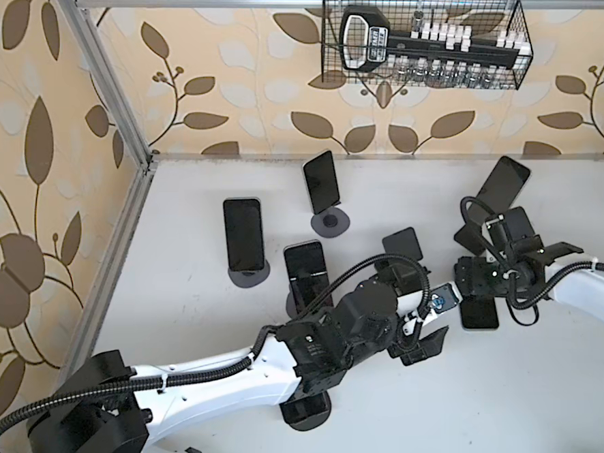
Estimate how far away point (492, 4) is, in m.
0.93
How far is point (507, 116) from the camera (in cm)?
117.3
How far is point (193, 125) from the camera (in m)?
1.21
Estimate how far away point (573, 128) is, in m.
1.19
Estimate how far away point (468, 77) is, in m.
0.90
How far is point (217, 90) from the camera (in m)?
1.12
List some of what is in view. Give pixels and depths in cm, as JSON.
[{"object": "black tool with vials", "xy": [367, 39], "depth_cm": 85.7}, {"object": "black phone", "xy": [307, 268], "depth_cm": 88.9}, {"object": "black phone", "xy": [244, 227], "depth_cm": 95.3}]
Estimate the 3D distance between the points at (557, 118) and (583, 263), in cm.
62.9
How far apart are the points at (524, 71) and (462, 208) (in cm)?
28.0
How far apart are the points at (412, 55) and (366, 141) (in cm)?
37.3
